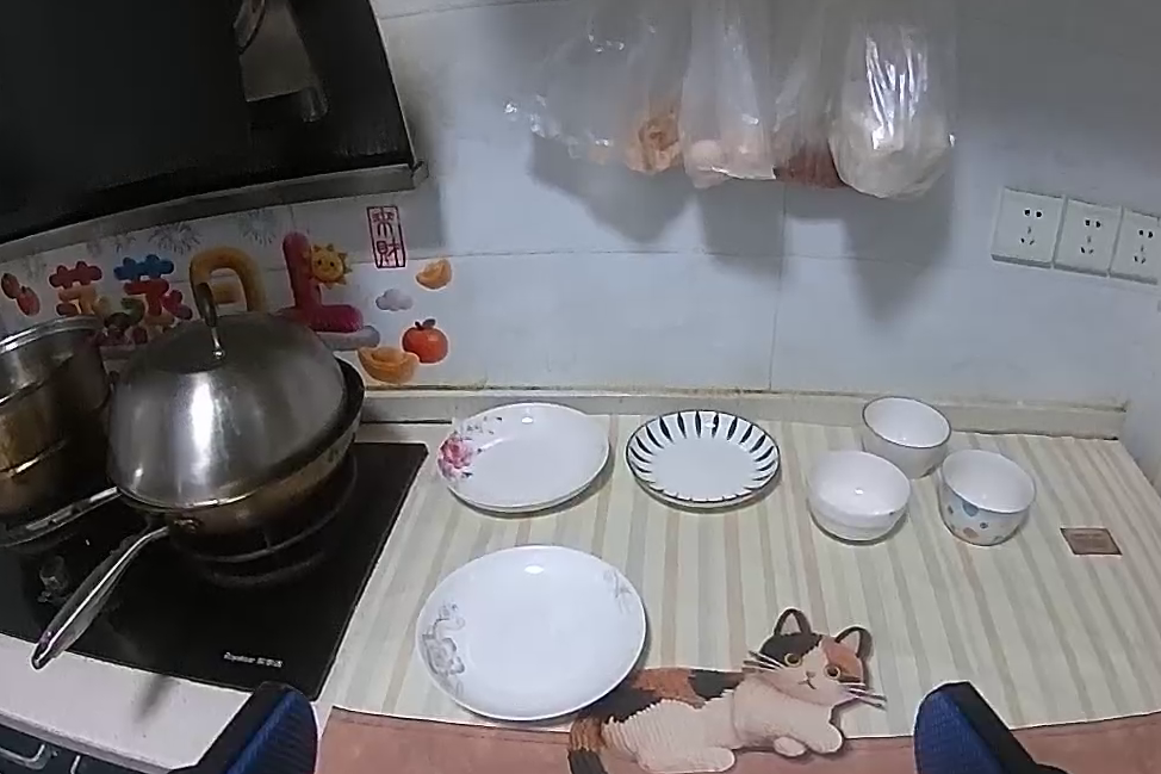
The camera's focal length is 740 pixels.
**Question:** Which way should the lid slide to get closer to the centre of the photo, right or left?
**Answer:** right

**Question:** Compared with the spot now at the image centre, does the steel pot near (x=7, y=428) slip out of the picture earlier or later when the camera turns left?
**Answer:** later

**Question:** Is the right half of the image free of the part of the steel pot near (x=7, y=428)?
**Answer:** yes

**Question:** Would pulling the rimmed white bowl near (x=904, y=437) to the left bring it closer to the centre of the photo?
**Answer:** yes

